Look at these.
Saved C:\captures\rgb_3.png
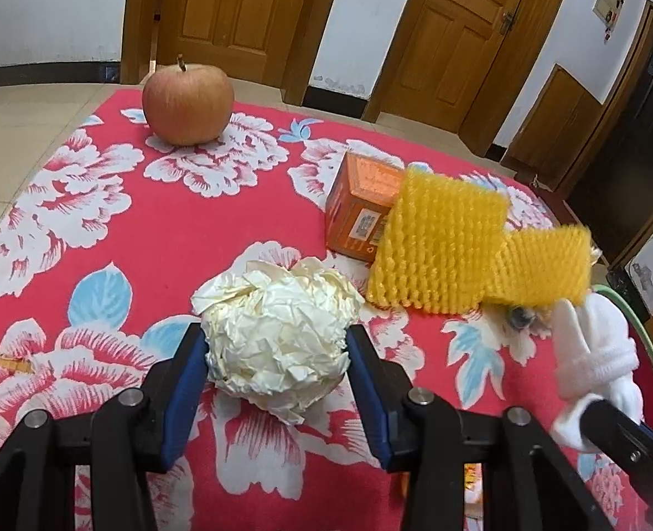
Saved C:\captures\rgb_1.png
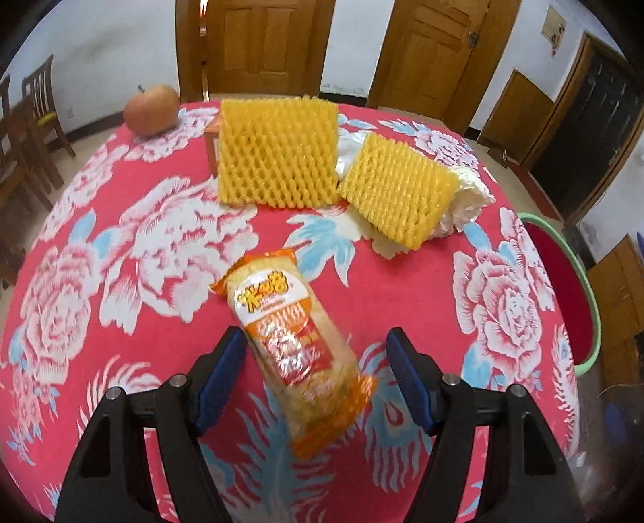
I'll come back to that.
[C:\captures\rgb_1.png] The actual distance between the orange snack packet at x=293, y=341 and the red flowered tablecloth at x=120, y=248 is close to 14.4 centimetres.
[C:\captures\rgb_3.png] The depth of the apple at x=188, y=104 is 19.7 centimetres.
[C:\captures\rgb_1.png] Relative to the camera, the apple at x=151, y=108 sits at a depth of 18.0 centimetres.
